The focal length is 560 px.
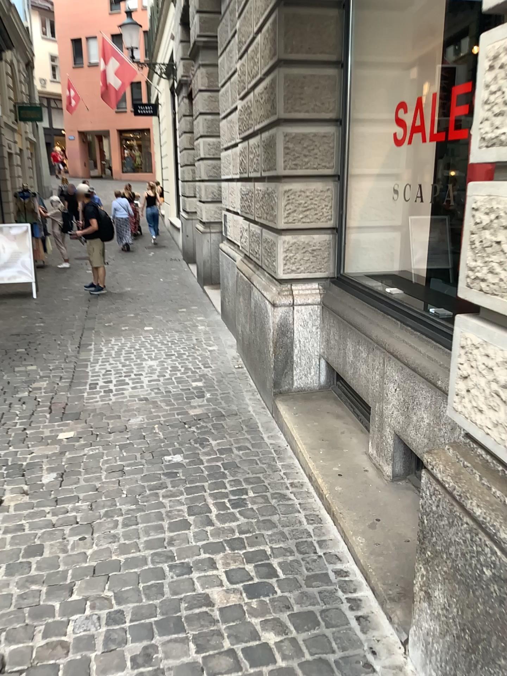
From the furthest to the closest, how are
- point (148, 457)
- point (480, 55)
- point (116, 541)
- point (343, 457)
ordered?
1. point (148, 457)
2. point (343, 457)
3. point (116, 541)
4. point (480, 55)

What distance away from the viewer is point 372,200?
3.60 m

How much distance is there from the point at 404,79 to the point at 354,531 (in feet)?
8.80

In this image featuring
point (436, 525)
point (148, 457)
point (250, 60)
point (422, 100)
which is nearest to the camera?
point (436, 525)

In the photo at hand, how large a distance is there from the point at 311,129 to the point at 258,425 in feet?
6.04

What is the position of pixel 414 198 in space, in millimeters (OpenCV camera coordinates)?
(1063, -869, 3678)

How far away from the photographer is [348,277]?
3.58 meters

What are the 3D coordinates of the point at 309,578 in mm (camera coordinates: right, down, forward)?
(209, 917, 2076)

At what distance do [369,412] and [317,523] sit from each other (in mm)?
731

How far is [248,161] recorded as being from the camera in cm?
399

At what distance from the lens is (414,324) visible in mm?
2607

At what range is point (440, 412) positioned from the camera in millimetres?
2201

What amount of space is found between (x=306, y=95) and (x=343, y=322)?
1.35m

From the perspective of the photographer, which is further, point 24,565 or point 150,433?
point 150,433

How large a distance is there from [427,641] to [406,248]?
2676mm

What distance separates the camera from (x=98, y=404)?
402 cm

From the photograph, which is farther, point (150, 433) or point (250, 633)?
point (150, 433)

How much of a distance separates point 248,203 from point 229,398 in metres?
1.45

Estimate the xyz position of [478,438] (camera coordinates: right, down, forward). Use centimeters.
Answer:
(55, 26, 137)

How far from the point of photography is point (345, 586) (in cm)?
202

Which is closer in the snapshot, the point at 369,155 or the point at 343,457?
the point at 343,457

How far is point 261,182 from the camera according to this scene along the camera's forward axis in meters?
3.79

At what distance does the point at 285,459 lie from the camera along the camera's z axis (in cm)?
306
